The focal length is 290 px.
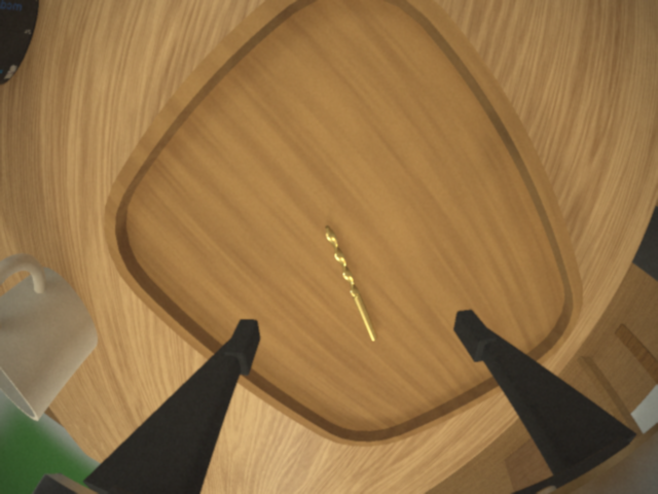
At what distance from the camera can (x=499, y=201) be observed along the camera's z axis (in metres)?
0.11

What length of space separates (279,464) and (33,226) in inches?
11.03

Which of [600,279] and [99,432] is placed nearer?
[600,279]

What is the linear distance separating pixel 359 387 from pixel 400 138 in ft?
0.44

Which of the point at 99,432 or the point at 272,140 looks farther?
the point at 99,432

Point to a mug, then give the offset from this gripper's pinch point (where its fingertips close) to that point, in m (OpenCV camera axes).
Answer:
[40, 334], offset (-0.184, 0.024, 0.009)

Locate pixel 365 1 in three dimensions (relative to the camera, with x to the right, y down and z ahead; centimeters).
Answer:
(1.3, -8.9, 7.9)

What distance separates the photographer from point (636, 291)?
112.0 cm

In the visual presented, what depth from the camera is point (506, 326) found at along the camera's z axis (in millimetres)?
134

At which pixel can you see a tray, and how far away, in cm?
[394, 199], 11.0 cm

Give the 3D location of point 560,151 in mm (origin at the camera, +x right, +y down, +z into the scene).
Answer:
(105, -43, 98)

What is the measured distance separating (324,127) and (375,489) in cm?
34.0

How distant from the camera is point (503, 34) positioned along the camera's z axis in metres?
0.08

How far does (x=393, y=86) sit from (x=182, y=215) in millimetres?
101

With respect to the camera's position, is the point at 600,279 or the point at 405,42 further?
the point at 600,279

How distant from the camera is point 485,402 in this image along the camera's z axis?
0.548 ft

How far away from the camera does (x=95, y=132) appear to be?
0.340ft

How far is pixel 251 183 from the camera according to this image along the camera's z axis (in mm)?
110

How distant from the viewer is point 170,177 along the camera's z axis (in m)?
0.11
